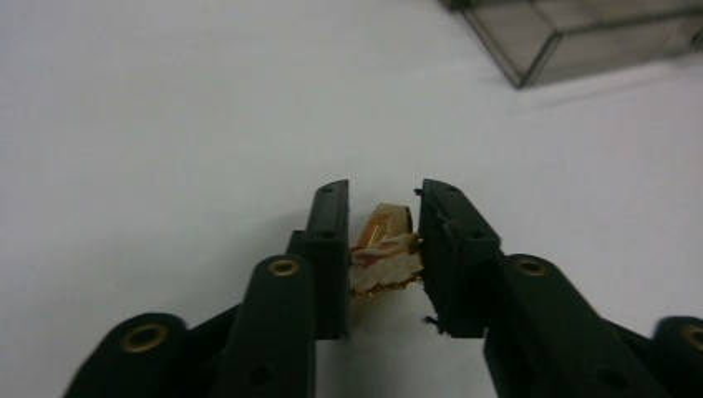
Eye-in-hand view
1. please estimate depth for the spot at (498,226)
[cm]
The range from the camera to the spot at (498,226) is 13.3 centimeters.
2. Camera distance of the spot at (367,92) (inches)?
From the lens, the spot at (367,92) is about 6.6 inches away.
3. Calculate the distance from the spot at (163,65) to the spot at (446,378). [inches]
distance from the spot at (163,65) to the spot at (446,378) is roughly 6.9 inches
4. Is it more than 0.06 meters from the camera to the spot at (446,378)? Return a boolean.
True
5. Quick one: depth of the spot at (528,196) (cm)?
The spot at (528,196) appears at a camera distance of 14.1 centimeters.
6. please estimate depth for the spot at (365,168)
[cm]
The spot at (365,168) lies at roughly 14.4 centimeters from the camera.
